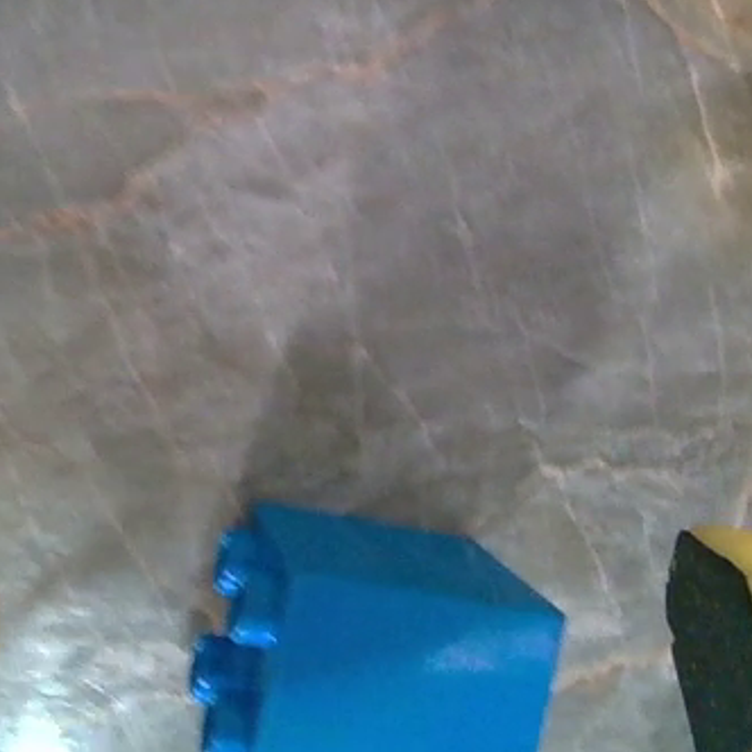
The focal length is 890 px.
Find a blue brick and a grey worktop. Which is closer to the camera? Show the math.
Blue brick: at (379, 664), depth ≈ 11.2 cm
Grey worktop: at (50, 109), depth ≈ 13.3 cm
Compare the depths: 11.2 < 13.3
Closer: blue brick
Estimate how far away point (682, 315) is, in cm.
15.8
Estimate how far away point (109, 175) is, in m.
0.14
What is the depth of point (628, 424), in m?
0.16
